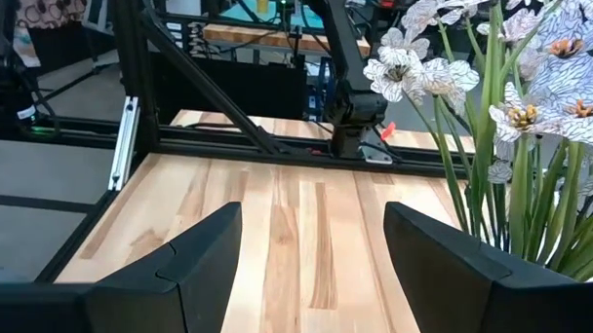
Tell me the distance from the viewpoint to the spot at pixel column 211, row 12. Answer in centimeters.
roughly 163.0 cm

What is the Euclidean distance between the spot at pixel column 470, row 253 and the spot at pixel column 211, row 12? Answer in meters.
roughly 1.830 m

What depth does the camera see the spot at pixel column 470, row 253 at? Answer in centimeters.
roughly 7.0 cm

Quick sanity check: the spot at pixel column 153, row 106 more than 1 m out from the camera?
no

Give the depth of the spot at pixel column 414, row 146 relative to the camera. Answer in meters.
roughly 0.674 m

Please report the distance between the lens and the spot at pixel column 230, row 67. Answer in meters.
roughly 1.493 m

